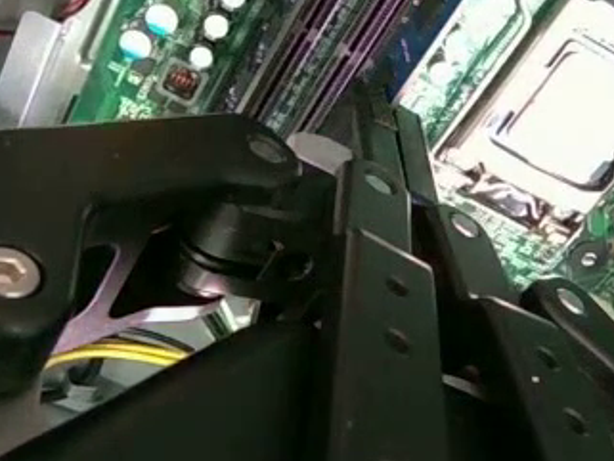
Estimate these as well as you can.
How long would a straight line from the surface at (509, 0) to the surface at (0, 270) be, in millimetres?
That's roughly 150 mm.

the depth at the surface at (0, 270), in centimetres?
I'd estimate 7.3 cm.

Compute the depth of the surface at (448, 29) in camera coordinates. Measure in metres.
0.189 m from the camera.

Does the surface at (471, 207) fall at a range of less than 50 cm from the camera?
Yep

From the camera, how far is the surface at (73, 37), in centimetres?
Roughly 20.3 cm from the viewpoint.

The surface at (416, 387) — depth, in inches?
Around 3.1 in.

